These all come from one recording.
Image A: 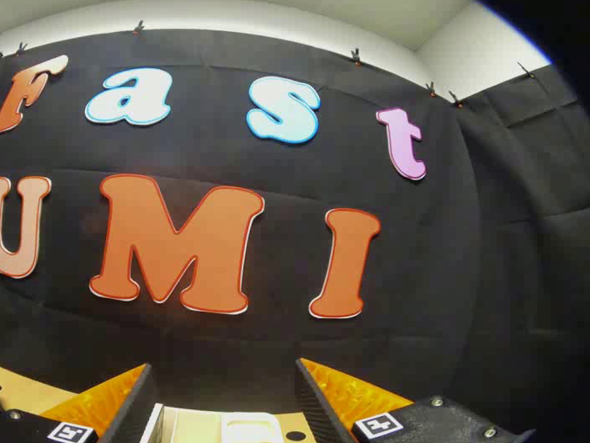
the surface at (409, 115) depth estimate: 76.6 centimetres.
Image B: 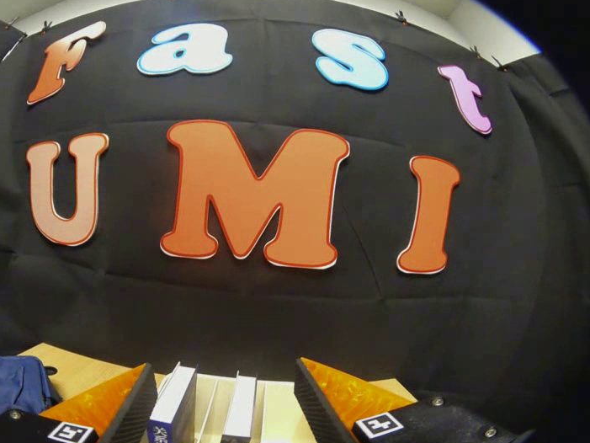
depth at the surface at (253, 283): 52.6 centimetres.
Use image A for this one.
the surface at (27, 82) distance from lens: 38.7 centimetres.
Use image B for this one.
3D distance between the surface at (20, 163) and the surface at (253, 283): 71.2 centimetres.
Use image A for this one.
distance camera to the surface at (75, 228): 43.6 centimetres.
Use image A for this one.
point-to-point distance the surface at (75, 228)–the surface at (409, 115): 100.5 centimetres.
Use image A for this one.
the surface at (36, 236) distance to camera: 39.8 centimetres.
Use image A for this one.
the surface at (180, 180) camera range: 51.9 centimetres.
